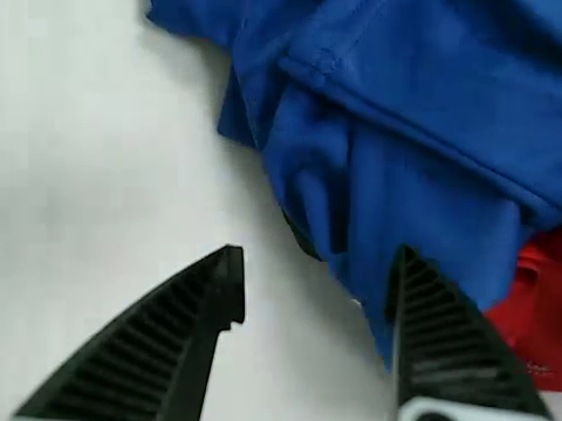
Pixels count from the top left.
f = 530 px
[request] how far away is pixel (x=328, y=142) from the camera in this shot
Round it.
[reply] about 0.20m
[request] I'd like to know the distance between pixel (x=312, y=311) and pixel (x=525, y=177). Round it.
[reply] about 0.10m
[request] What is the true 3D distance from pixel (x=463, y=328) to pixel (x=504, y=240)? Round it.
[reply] about 0.09m
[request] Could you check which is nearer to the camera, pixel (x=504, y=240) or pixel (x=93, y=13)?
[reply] pixel (x=504, y=240)
